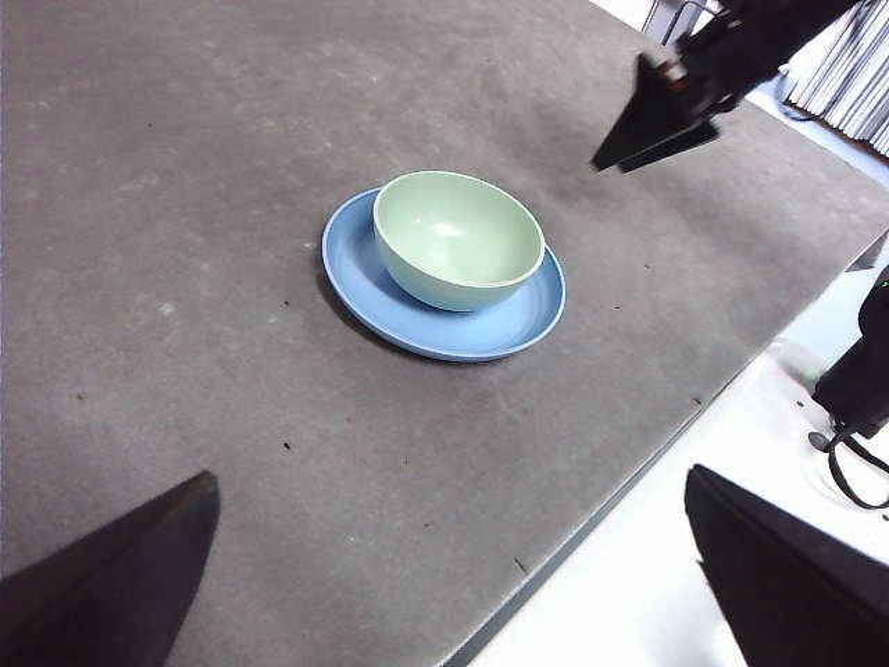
In the pointing direction, the distance still to close between the jaws and the blue plate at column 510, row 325 is 37cm.
The lateral move that lines the hand up with the blue plate is 4cm right.
From the end effector fingertips to the green bowl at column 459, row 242 it is 44cm.
